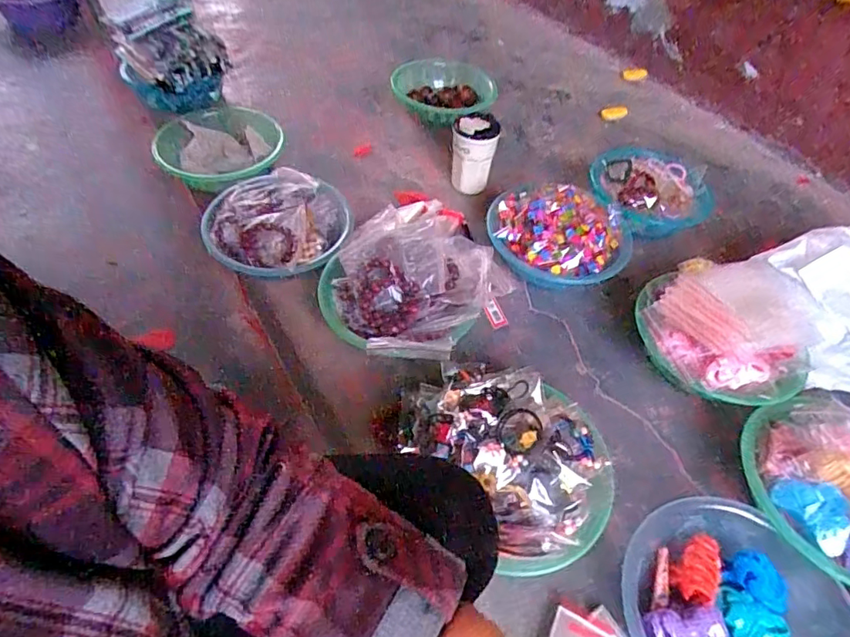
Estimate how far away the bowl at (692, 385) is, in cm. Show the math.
Endpoints: (638, 292), (779, 402)
Actual size ≈ 25.6 cm
Size in pixels = √((779 − 638)² + (402 − 292)²) = 179 px
Focal length ≈ 520 px
Distance from the camera = focal length × actual size ÷ size in pixels = 520 × 25.6 ÷ 179 = 74.4 cm
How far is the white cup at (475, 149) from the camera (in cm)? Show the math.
Endpoints: (477, 112), (472, 195)
Actual size ≈ 16.1 cm
Size in pixels = √((477 − 472)² + (195 − 112)²) = 83 px
Distance from the camera = focal length × actual size ÷ size in pixels = 520 × 16.1 ÷ 83 = 100.9 cm
